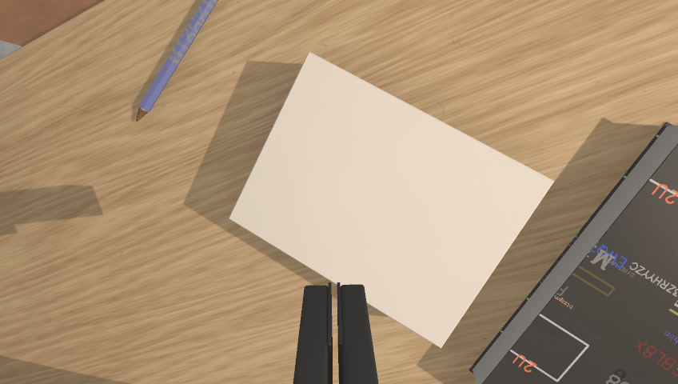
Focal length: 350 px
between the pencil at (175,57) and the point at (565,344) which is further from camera the pencil at (175,57)
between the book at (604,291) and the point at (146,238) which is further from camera the point at (146,238)
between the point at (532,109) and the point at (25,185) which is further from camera the point at (25,185)
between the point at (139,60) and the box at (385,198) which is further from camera the point at (139,60)
